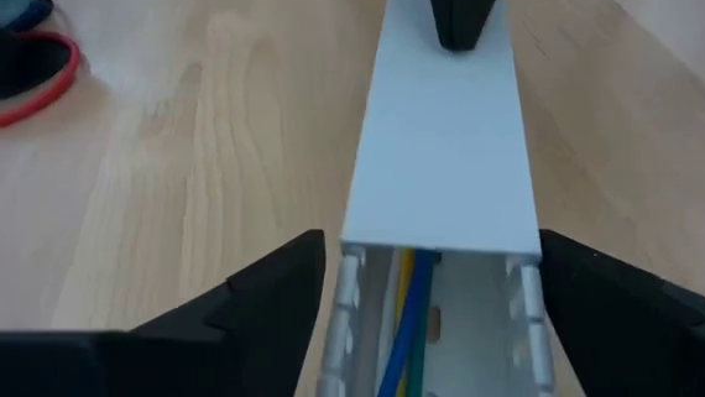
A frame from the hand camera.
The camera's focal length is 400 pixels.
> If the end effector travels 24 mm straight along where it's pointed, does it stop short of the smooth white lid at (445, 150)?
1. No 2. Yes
1
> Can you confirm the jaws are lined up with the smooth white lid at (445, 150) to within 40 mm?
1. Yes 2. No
1
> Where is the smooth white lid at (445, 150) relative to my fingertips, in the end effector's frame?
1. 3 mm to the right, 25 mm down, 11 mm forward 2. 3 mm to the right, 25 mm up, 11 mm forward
2
